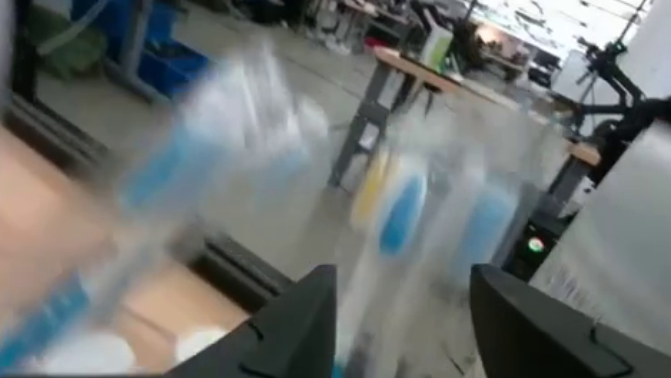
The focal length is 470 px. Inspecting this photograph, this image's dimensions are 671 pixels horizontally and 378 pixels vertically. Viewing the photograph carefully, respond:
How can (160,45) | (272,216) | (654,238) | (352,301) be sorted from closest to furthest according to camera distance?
(654,238)
(352,301)
(272,216)
(160,45)

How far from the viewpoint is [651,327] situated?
0.097m

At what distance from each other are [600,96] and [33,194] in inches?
112.34

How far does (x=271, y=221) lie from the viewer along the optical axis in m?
2.197

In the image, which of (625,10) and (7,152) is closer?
(7,152)

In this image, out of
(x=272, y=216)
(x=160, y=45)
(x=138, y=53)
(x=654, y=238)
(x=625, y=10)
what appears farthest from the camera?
(x=625, y=10)

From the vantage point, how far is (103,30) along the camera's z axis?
2857 mm

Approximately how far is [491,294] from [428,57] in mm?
2651

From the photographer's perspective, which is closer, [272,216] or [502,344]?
[502,344]

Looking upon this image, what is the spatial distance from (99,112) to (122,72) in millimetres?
529

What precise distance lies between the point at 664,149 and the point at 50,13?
10.619 ft

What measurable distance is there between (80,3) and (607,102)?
321.8cm

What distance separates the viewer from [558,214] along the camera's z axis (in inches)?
90.71

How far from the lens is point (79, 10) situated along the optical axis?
2972 mm

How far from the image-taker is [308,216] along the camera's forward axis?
235.7 cm

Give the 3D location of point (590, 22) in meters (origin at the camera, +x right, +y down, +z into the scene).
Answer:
(2.197, -1.437, 3.893)

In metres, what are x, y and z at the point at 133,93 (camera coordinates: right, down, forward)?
(-1.189, -0.560, 2.797)

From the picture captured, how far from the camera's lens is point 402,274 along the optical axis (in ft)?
0.444

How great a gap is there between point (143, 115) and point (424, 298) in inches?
106.98

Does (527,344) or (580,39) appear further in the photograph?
(580,39)

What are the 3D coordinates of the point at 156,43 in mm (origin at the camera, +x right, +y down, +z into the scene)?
(-1170, -951, 3107)

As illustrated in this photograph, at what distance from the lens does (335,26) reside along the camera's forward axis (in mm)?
5157

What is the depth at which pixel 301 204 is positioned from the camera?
2.460 metres
